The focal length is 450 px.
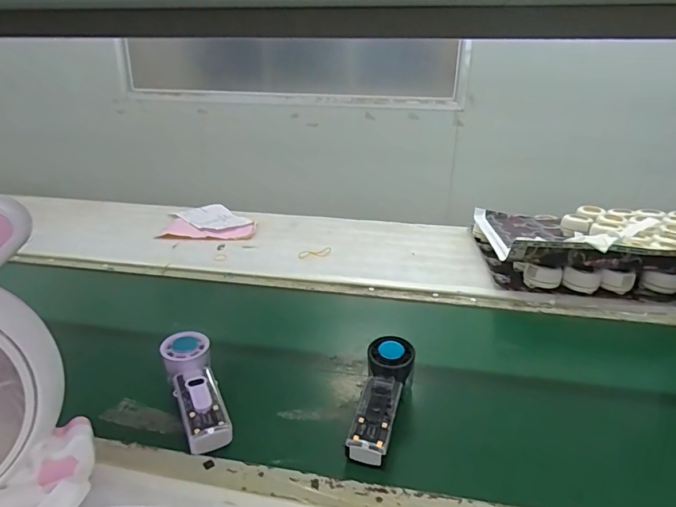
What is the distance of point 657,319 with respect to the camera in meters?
0.77

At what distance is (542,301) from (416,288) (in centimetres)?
22.5

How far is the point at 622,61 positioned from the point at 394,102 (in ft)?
2.92

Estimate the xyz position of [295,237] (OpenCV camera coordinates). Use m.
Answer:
(-0.102, -0.038, 1.074)

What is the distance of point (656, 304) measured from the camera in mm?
800

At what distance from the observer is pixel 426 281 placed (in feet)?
2.98

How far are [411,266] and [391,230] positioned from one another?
0.743ft

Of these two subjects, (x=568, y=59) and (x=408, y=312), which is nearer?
(x=408, y=312)

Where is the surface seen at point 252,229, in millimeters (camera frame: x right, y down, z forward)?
(-223, -64, 1170)

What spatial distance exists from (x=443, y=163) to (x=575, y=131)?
56.4 centimetres

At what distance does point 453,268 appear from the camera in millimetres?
968

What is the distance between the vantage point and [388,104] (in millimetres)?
2100

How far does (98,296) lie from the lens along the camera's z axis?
70.3 cm

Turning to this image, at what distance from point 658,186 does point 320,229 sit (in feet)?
4.61

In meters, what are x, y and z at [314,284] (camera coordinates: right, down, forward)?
(-0.047, 0.061, 0.896)

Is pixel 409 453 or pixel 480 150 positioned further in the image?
pixel 480 150

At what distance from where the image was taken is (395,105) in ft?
6.86

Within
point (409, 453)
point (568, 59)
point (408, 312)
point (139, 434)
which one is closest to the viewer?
point (139, 434)

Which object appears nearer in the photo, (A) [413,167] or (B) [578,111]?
(B) [578,111]

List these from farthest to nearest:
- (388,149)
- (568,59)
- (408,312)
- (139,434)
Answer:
(388,149) → (568,59) → (408,312) → (139,434)

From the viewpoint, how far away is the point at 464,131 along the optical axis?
2.06 m

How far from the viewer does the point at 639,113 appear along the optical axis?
168.9 cm

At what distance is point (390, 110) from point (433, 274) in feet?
4.53
